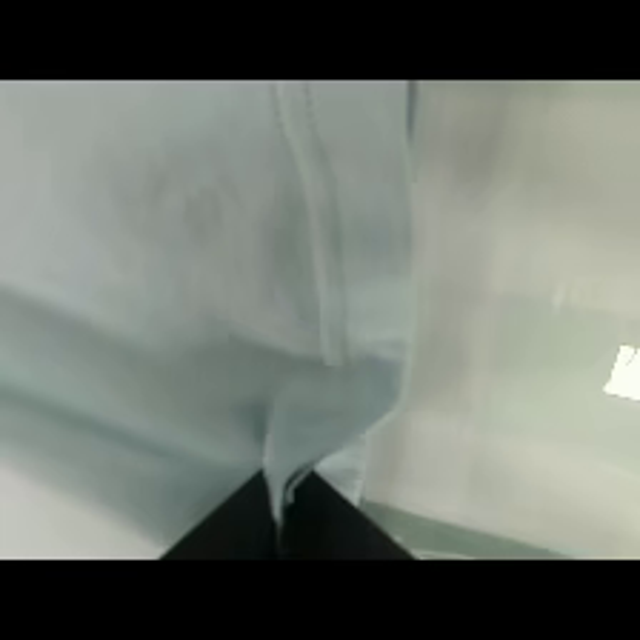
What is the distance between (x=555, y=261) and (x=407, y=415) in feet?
0.218

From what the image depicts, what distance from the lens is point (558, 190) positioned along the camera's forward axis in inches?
5.19

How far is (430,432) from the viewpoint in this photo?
0.193m

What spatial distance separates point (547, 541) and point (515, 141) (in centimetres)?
13.2

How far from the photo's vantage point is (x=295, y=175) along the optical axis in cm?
15.2

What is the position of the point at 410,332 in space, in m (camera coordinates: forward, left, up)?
(0.172, -0.035, 0.006)

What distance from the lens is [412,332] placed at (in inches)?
6.74

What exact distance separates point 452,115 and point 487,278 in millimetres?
39

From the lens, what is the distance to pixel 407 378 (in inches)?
7.21

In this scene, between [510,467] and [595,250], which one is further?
[510,467]

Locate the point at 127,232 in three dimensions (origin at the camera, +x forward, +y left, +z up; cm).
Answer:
(17.7, 4.1, 3.3)

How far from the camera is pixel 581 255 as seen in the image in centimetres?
14.0

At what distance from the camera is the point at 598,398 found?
0.163m

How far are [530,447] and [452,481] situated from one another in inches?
1.16

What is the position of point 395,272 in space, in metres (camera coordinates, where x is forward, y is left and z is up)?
(0.161, -0.029, 0.020)

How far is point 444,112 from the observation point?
0.129 metres

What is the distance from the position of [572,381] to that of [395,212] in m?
0.062

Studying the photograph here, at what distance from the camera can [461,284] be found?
15.5cm

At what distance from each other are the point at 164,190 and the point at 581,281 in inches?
3.96

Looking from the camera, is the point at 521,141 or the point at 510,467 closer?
the point at 521,141
